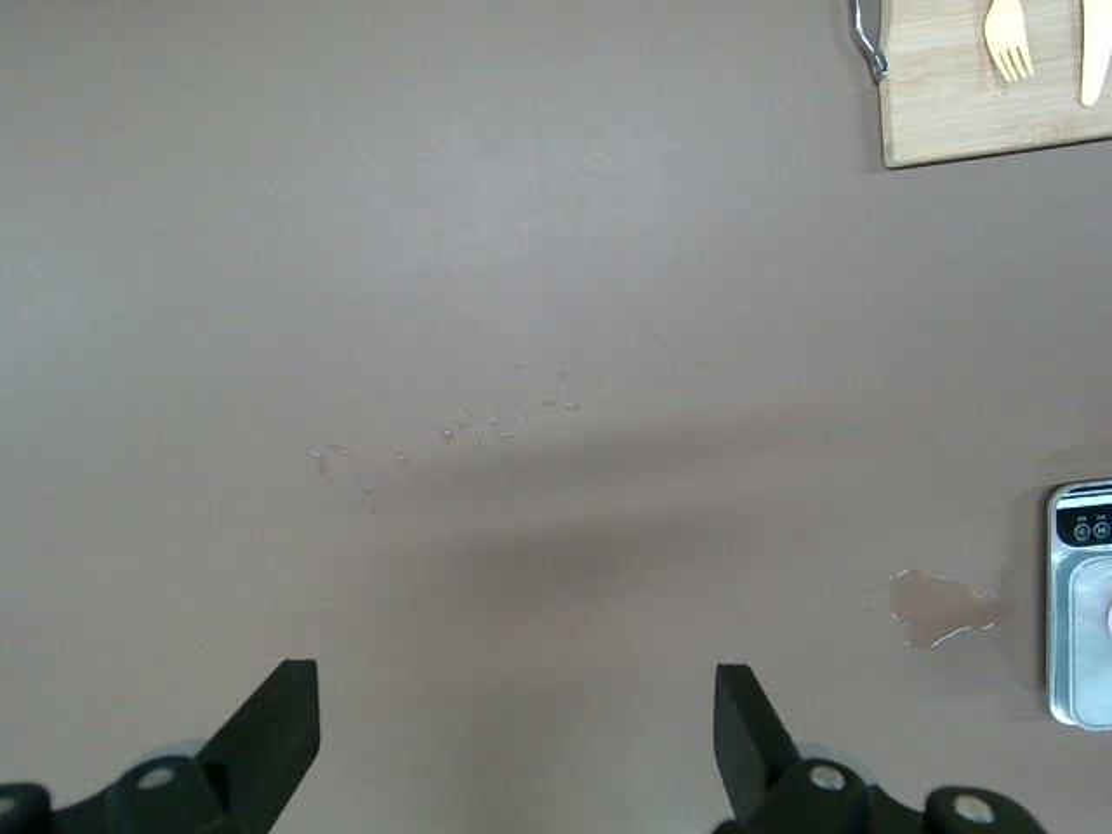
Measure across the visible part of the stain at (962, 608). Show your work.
Real size ≈ 10.0 cm
Endpoints: (890, 608), (1012, 608)
Apparent size = 1012 − 890 = 122 px
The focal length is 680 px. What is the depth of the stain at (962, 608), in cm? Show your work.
Depth = focal length × real size ÷ apparent size = 680 × 10.0 ÷ 122 = 55.7 cm
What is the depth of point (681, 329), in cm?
51.2
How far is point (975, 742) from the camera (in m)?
0.572
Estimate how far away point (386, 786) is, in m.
0.588
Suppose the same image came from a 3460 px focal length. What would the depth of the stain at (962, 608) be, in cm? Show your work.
Depth = focal length × real size ÷ apparent size = 3460 × 10.0 ÷ 122 = 283.6 cm
